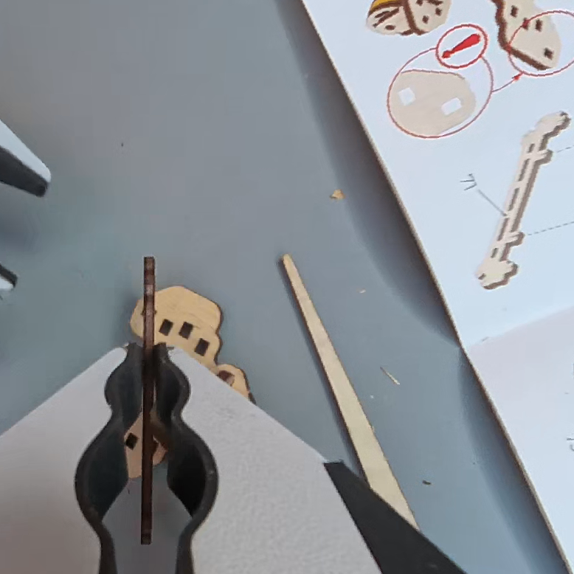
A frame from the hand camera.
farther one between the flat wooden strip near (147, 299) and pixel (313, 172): pixel (313, 172)
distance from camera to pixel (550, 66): 159 mm
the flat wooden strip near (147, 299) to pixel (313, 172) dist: 59 mm
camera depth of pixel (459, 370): 159 mm
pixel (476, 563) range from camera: 149 mm
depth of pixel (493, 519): 151 mm
